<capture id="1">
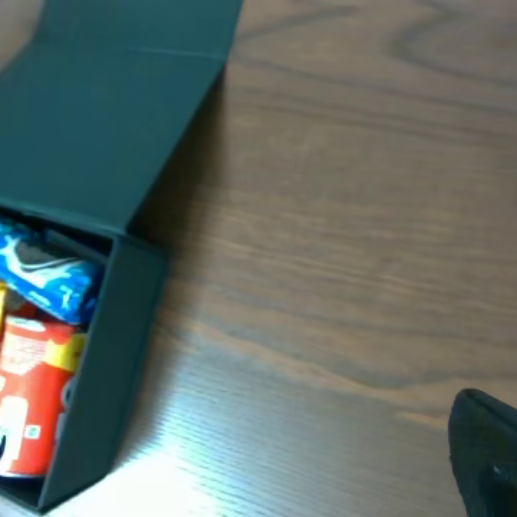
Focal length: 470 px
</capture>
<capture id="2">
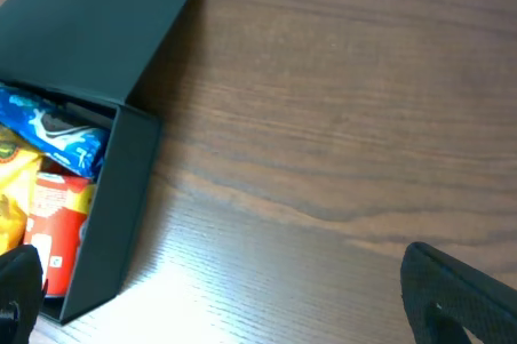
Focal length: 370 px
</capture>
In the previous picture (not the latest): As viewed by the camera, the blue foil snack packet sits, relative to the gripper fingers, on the left.
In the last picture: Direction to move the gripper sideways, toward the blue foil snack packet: left.
